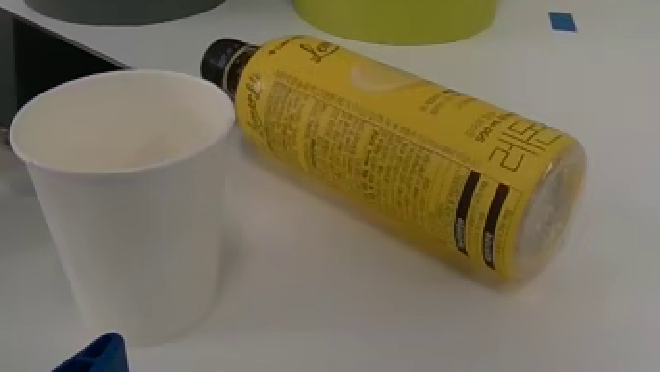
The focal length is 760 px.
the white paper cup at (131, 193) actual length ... 0.099 m
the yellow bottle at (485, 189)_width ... 0.064 m
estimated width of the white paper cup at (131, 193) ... 0.061 m
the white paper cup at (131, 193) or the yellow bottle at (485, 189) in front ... The white paper cup
